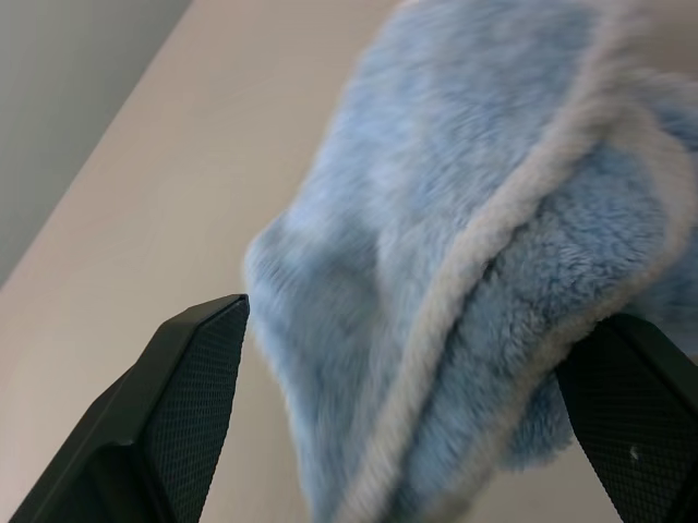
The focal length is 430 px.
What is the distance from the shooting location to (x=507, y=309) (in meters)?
0.073

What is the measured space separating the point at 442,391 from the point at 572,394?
2.5 cm

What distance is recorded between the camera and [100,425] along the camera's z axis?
5.9 cm

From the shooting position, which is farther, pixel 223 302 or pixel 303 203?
pixel 303 203

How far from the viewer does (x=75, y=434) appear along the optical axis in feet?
0.196

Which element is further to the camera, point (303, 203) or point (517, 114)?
point (303, 203)

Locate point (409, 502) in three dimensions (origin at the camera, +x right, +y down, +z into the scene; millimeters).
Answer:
(11, 41, 72)

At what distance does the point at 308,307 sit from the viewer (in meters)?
0.117

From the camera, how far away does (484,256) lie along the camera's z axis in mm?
72

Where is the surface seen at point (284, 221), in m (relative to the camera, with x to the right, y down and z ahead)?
(-0.019, -0.013, 0.142)

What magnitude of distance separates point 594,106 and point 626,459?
2.34 inches

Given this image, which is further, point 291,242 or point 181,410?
point 291,242

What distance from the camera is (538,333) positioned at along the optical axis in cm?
7.3

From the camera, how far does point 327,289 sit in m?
0.118

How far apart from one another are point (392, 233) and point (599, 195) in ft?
0.135

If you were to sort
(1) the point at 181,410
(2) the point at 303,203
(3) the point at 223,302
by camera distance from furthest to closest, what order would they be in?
(2) the point at 303,203 > (3) the point at 223,302 > (1) the point at 181,410

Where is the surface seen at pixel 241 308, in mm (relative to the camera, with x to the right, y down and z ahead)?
(-24, 11, 102)

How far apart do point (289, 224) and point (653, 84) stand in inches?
3.81

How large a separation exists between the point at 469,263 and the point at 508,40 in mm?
49

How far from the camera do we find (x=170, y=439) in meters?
0.065

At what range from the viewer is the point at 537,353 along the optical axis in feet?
0.242

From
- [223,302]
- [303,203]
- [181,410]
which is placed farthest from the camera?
[303,203]
